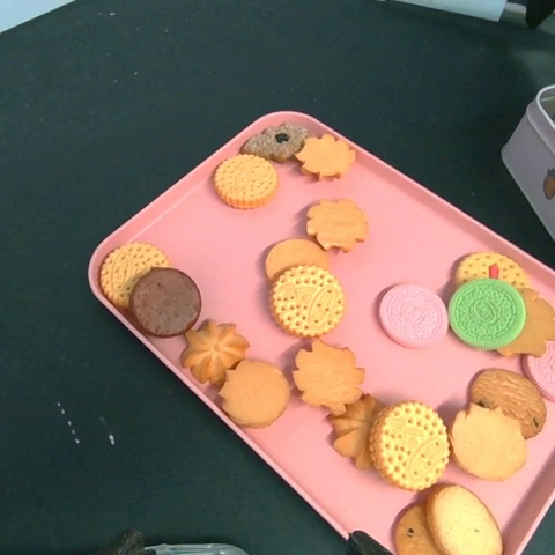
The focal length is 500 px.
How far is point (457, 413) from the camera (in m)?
0.30
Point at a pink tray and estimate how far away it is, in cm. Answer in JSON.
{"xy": [214, 237], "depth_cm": 36.0}
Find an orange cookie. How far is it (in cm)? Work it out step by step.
Location: (337, 226)
Edge pixels: (306, 225), (367, 225)
Apparent size = 367 - 306 = 61 px
Actual size ≈ 4.1 cm
Depth = focal length · actual size / apparent size = 500 · 4.1 / 61 = 33.6 cm
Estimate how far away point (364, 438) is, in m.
0.28
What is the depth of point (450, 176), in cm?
38.6
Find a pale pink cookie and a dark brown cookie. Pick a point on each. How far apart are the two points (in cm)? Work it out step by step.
Pale pink cookie: pixel (412, 306), depth ≈ 32.4 cm
Dark brown cookie: pixel (167, 301), depth ≈ 31.2 cm
Offset in the image plane ≈ 15.6 cm
Depth offset = 32.4 - 31.2 = 1.2 cm
Straight-line distance = √(offset in the image plane² + depth offset²) = √(15.6² + 1.2²) = 15.6 cm
